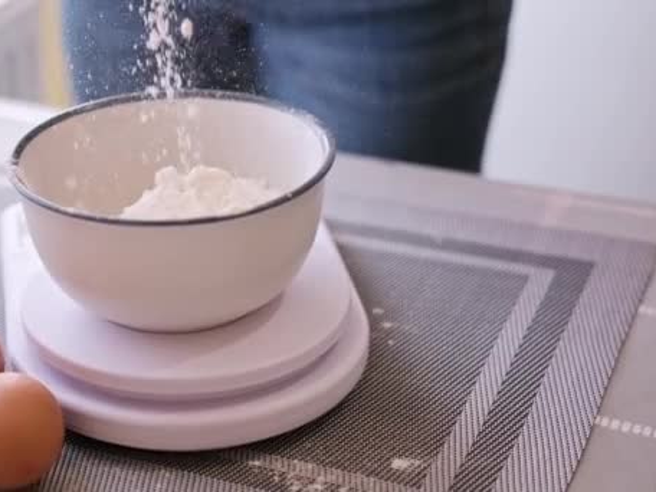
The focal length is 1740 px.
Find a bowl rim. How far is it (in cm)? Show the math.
Position in the image: (176, 95)
Edge pixels: (9, 164), (334, 147)
Size in pixels = √((334 - 9)² + (164 - 147)²) = 325 px
Real size ≈ 15.3 cm
Depth = focal length × real size / size in pixels = 1740 × 15.3 / 325 = 81.9 cm
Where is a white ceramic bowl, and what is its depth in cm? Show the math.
Position in the image: (171, 252)
Edge pixels: (25, 212), (321, 200)
Size in pixels = √((321 - 25)² + (212 - 200)²) = 296 px
Real size ≈ 13.5 cm
Depth = focal length × real size / size in pixels = 1740 × 13.5 / 296 = 79.4 cm
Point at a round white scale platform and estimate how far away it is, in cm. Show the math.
Position in the image: (194, 364)
Edge pixels: (7, 350), (364, 364)
Size in pixels = √((364 - 7)² + (364 - 350)²) = 357 px
Real size ≈ 16.2 cm
Depth = focal length × real size / size in pixels = 1740 × 16.2 / 357 = 79.0 cm
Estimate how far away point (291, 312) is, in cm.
81.8
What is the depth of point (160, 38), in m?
0.881
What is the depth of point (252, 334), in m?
0.802
